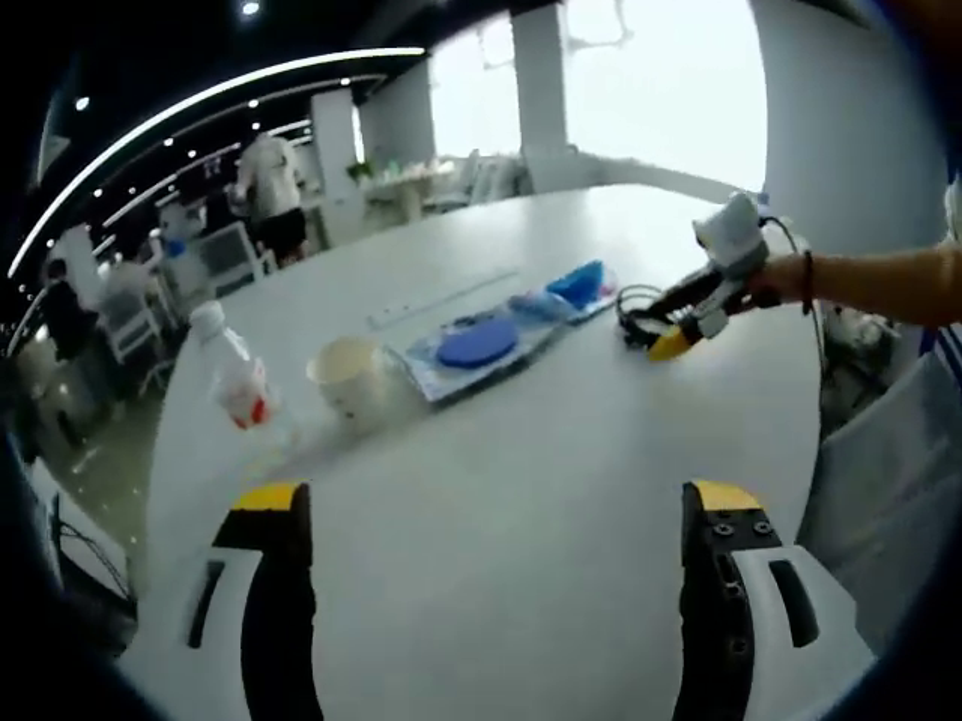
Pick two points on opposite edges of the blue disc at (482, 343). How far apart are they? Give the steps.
True size ≈ 10.5 cm
Opposite edges: (438, 361), (516, 330)
Size in the image = √((516 - 438)² + (361 - 330)²) = 84 px
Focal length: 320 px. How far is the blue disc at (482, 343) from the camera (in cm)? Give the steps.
Distance = focal length · true size / size in the image = 320 · 10.5 / 84 = 40.0 cm
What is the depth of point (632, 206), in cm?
109.9
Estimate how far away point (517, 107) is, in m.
2.50
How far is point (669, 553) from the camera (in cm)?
17.5
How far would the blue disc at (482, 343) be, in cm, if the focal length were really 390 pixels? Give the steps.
Distance = focal length · true size / size in the image = 390 · 10.5 / 84 = 48.8 cm
